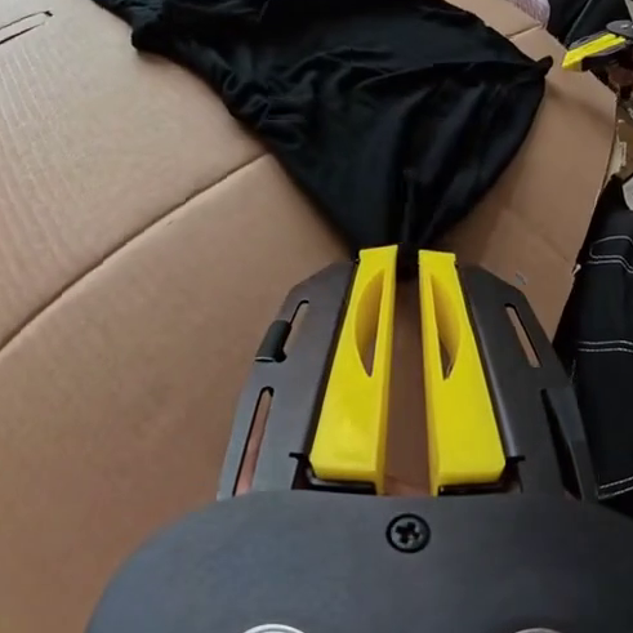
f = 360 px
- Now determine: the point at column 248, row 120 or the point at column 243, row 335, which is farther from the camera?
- the point at column 248, row 120
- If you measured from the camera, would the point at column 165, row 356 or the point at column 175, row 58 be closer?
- the point at column 165, row 356
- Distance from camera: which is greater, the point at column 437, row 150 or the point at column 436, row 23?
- the point at column 436, row 23
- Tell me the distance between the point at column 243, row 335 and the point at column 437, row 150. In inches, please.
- 9.1 in
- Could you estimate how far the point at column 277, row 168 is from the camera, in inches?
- 9.9 in
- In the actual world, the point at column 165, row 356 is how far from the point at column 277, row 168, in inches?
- 5.9 in
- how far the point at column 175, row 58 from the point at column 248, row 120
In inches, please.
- 4.6 in
